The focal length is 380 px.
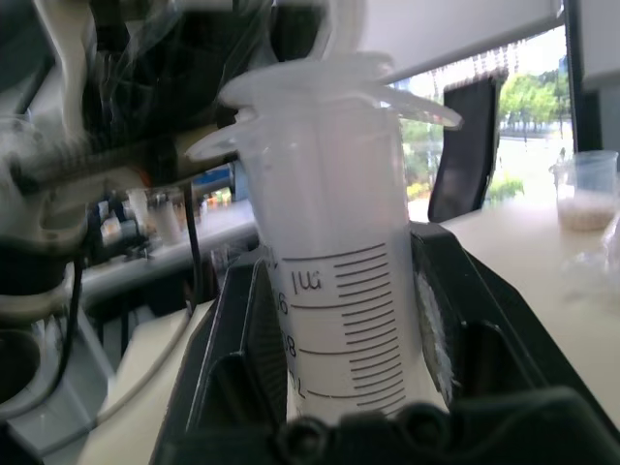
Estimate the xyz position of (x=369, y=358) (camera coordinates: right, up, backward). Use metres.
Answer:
(0.013, -0.026, -0.078)

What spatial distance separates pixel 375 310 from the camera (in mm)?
76

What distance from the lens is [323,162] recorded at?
7.2 cm

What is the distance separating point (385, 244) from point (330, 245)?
0.01 m

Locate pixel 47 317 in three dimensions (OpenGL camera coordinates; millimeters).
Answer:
(-165, -54, -243)

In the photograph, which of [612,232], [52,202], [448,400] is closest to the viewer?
[448,400]

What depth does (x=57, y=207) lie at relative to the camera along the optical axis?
0.637 feet

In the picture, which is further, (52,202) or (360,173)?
(52,202)

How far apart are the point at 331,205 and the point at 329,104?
0.74 inches

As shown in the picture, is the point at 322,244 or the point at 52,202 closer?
the point at 322,244

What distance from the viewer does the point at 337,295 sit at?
74 mm

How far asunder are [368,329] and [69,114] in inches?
4.84

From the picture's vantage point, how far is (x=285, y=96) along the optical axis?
0.07 m

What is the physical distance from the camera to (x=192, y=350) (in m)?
0.07

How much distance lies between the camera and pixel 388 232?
7.6 centimetres

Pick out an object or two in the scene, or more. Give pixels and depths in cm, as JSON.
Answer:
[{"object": "syringe", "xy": [334, 292], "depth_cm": 7.4}]

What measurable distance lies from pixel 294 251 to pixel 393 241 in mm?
20

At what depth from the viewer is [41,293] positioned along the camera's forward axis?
0.751ft
